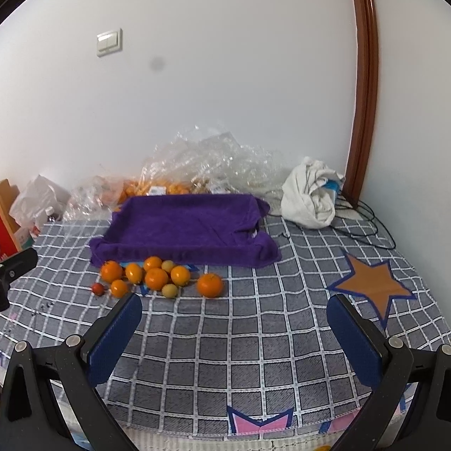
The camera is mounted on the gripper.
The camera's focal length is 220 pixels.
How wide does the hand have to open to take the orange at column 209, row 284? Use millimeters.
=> 41 mm
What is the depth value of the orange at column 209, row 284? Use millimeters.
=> 327 mm
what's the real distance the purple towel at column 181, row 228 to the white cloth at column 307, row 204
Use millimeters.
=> 283 mm
